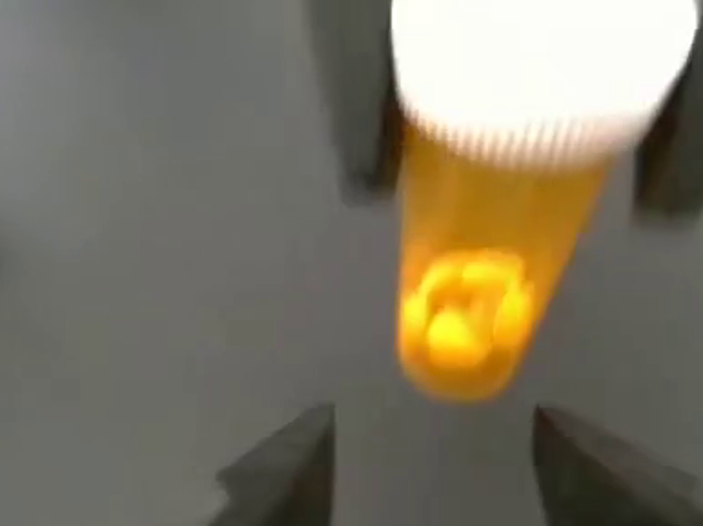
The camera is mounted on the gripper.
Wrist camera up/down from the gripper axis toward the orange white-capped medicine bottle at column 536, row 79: up
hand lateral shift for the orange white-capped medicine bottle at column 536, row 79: 0.4 cm right
